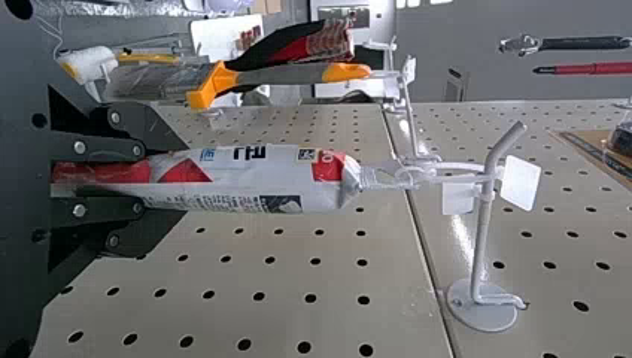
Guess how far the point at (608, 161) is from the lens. About 15.8cm.
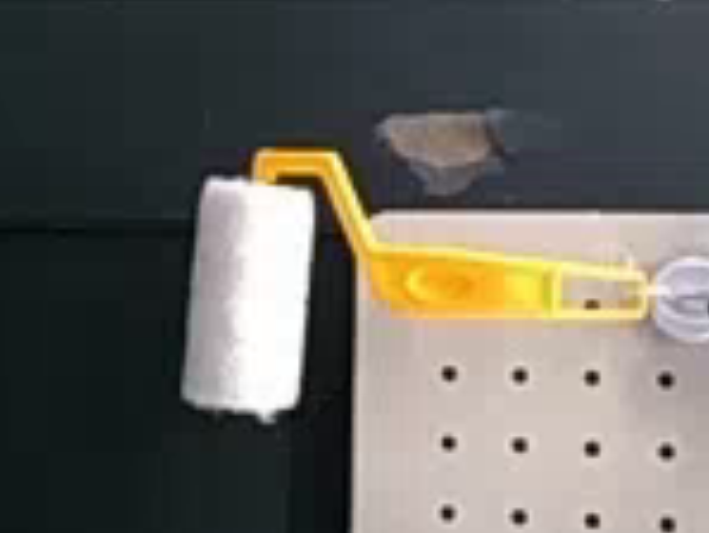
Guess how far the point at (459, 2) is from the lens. About 50.8cm.
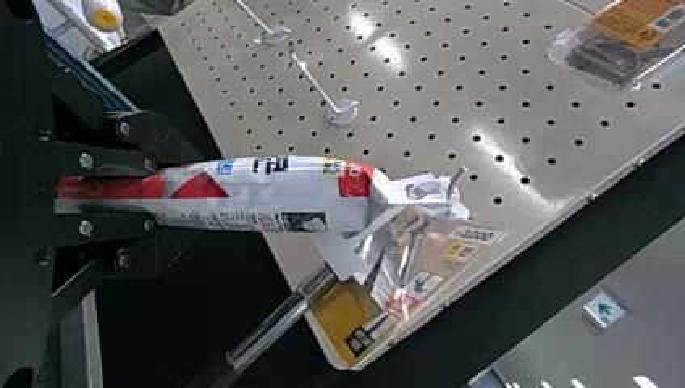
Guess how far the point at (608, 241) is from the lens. About 27.1cm.
